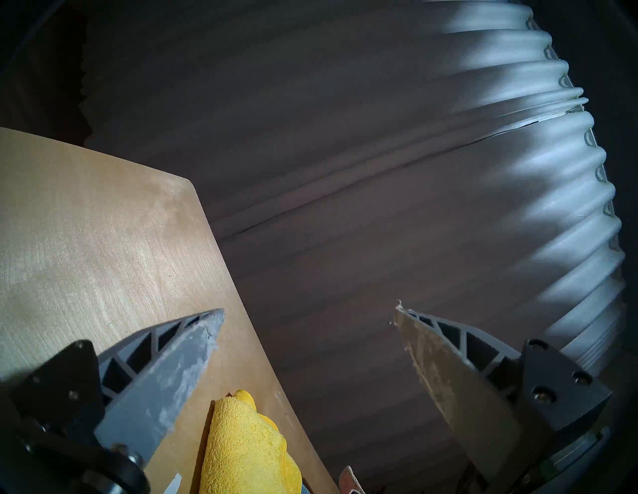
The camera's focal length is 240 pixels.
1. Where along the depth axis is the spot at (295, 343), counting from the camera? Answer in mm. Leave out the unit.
1084
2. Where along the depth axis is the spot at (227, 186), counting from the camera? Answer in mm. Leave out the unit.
1027
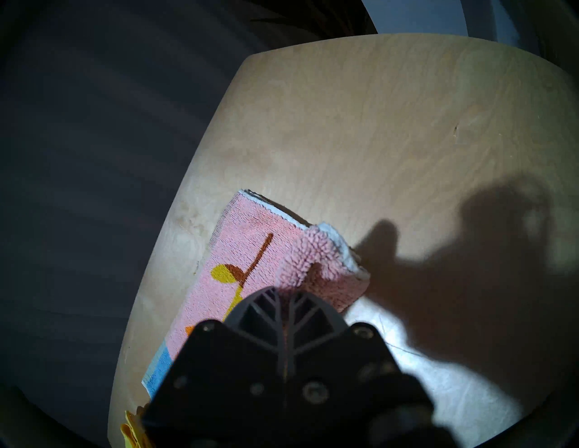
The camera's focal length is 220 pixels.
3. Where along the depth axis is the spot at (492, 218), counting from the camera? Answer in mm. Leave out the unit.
131
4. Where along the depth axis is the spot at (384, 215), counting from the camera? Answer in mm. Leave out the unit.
179
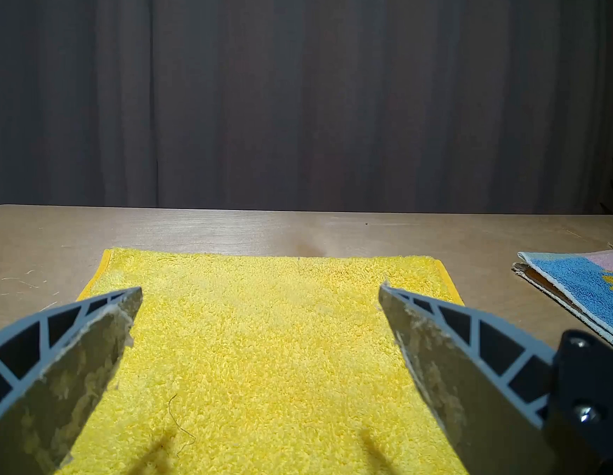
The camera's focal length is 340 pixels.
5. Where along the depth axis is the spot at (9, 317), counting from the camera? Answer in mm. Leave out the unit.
219
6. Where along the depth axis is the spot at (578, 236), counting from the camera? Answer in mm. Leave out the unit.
477
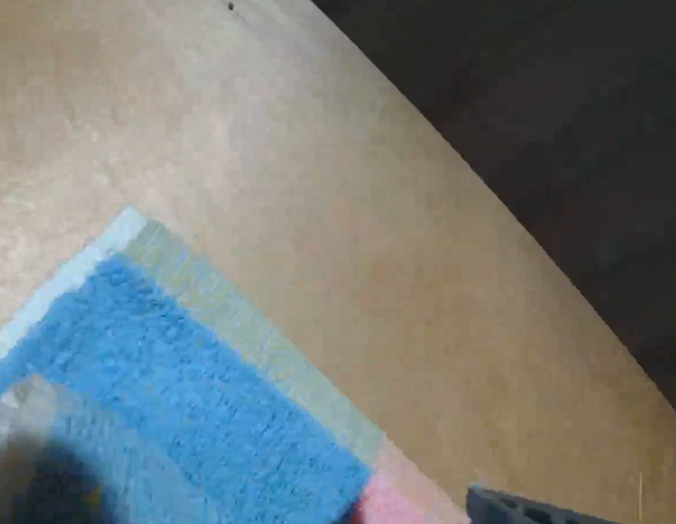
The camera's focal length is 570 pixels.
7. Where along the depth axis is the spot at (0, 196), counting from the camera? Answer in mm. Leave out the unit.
141
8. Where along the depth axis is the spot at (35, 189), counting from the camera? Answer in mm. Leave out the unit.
148
